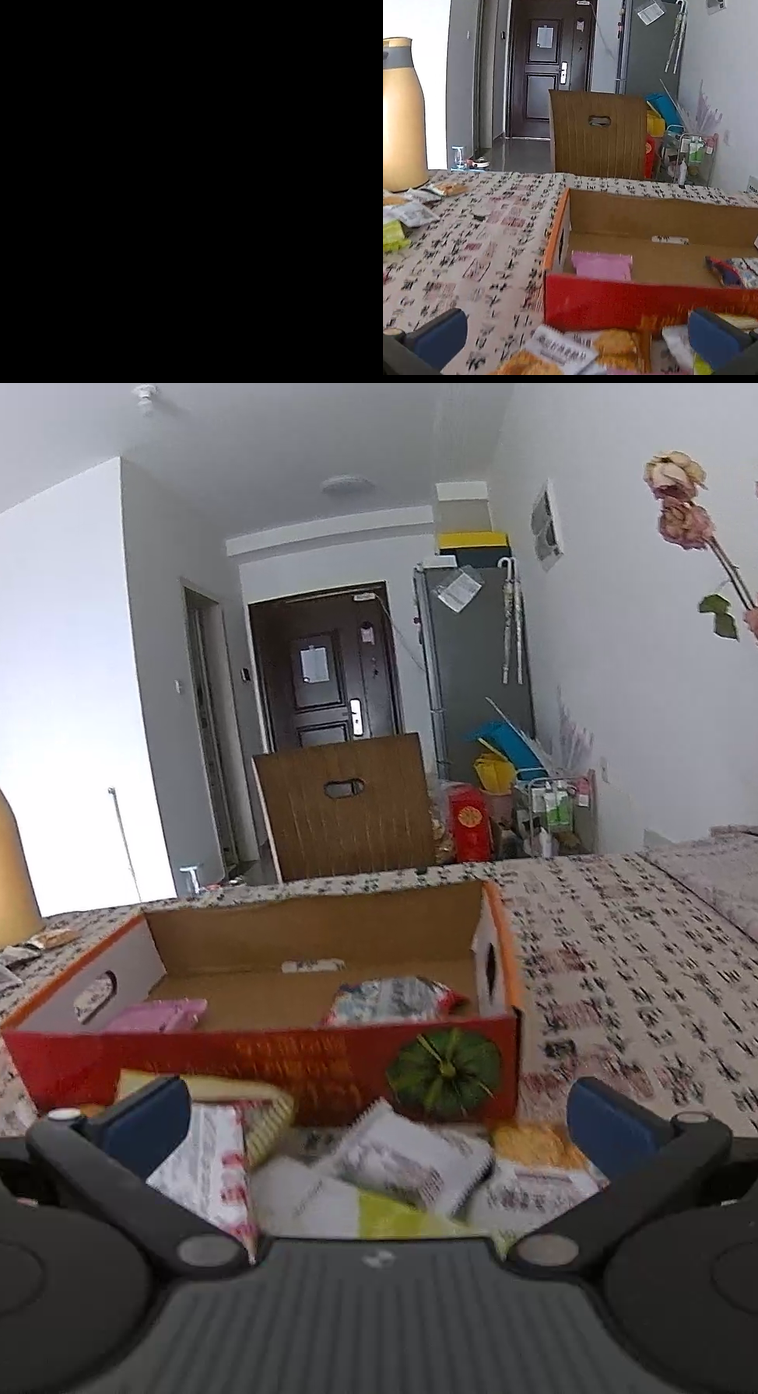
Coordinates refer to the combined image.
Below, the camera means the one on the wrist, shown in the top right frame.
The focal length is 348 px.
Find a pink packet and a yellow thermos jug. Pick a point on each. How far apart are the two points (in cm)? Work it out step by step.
Pink packet: at (601, 265), depth ≈ 40.1 cm
Yellow thermos jug: at (393, 120), depth ≈ 57.4 cm
Difference across the image ≈ 45.5 cm
Depth difference = 57.4 - 40.1 = 17.3 cm
Total distance = √(difference across the image² + depth difference²) = √(45.5² + 17.3²) = 48.7 cm
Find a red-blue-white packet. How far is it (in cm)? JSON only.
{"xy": [747, 271], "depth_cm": 38.1}
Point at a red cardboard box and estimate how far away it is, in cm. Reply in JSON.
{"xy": [678, 305], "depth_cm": 29.5}
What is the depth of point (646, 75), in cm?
291.2
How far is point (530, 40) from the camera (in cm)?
428.4
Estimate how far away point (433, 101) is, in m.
2.54
